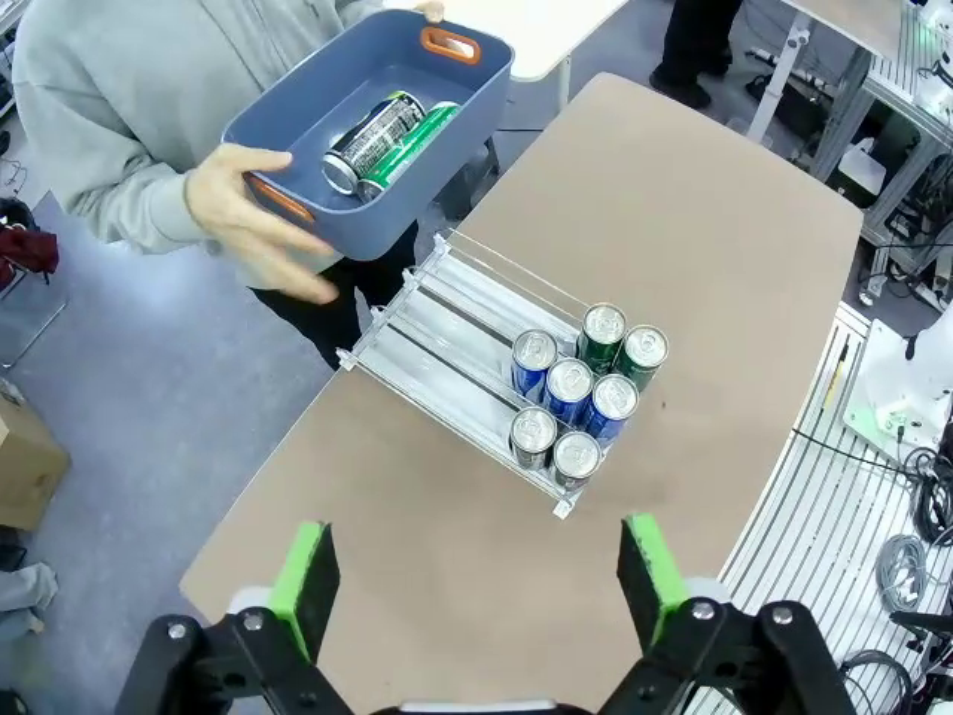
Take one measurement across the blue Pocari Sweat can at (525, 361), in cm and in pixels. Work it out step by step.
Physical size ≈ 4.1 cm
Opposite edges: (513, 357), (548, 370)
Apparent size = √((548 - 513)² + (370 - 357)²) = 37 px
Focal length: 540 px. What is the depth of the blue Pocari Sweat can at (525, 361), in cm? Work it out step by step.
Distance = focal length × physical size / apparent size = 540 × 4.1 / 37 = 59.8 cm
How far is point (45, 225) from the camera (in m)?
2.146
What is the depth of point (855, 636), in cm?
66.8
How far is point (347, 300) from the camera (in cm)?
101.6
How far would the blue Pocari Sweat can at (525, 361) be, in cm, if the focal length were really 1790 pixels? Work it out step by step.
Distance = focal length × physical size / apparent size = 1790 × 4.1 / 37 = 198.4 cm
